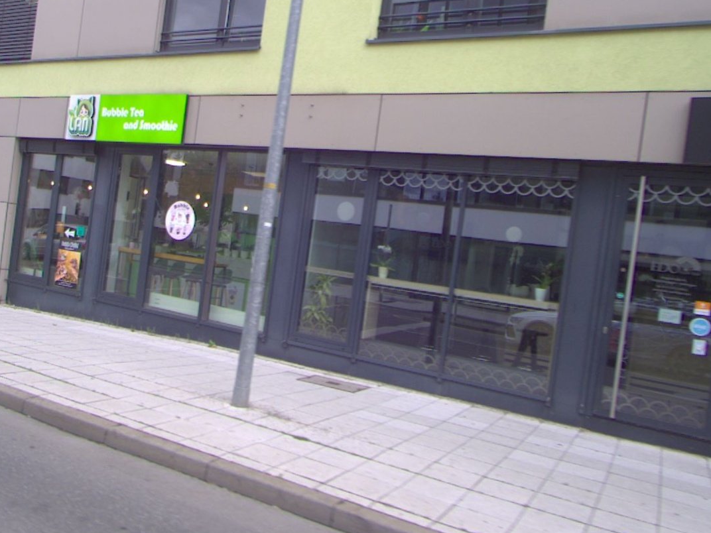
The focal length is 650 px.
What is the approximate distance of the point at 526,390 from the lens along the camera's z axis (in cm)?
815

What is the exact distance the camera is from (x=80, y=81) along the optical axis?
11.3m

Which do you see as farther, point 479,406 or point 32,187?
point 32,187

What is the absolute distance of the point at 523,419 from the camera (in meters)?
7.89

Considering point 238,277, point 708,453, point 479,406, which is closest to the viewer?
point 708,453

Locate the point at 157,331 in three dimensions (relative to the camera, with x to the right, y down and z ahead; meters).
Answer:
(-3.27, 1.04, 10.53)

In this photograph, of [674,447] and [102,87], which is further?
[102,87]

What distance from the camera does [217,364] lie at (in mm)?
8516

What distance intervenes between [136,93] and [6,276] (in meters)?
4.57

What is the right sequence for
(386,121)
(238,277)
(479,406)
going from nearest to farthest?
1. (479,406)
2. (386,121)
3. (238,277)

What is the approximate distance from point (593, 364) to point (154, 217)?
689cm

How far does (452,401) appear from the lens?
835cm

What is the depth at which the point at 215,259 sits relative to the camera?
33.4ft

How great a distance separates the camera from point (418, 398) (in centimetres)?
818

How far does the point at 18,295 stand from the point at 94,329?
3001 mm

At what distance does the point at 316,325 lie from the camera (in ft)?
31.1

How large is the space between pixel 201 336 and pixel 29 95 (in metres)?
5.88

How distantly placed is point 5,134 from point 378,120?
7.88m

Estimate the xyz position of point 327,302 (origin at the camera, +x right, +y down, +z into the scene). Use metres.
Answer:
(-0.43, 0.51, 9.59)

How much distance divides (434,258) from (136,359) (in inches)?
285

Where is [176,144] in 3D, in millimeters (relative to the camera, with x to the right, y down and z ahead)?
(-2849, -1860, 10133)

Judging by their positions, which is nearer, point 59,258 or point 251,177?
point 59,258

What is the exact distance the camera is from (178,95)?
399 inches
